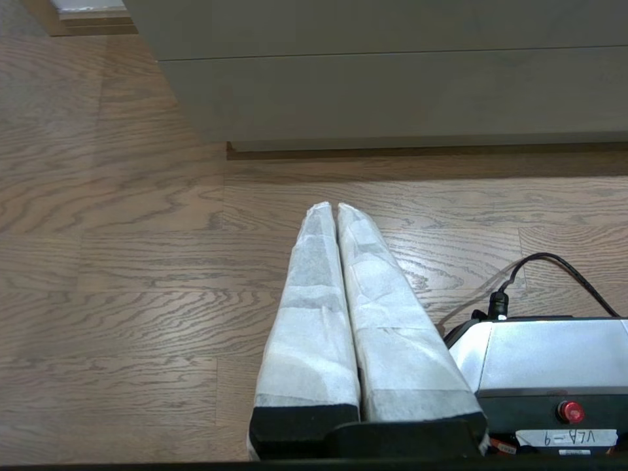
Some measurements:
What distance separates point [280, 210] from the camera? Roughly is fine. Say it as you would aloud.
Thirty-seven inches
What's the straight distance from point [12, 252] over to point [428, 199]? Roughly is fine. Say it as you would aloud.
Thirty-six inches
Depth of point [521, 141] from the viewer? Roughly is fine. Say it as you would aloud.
Thirty-seven inches
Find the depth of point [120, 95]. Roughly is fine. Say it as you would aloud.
Forty inches
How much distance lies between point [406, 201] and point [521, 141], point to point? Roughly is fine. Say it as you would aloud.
Eleven inches
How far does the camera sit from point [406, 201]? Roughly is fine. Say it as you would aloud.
Thirty-seven inches
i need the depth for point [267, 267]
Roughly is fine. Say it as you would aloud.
Thirty-five inches
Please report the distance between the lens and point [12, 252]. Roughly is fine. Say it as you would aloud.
Thirty-six inches
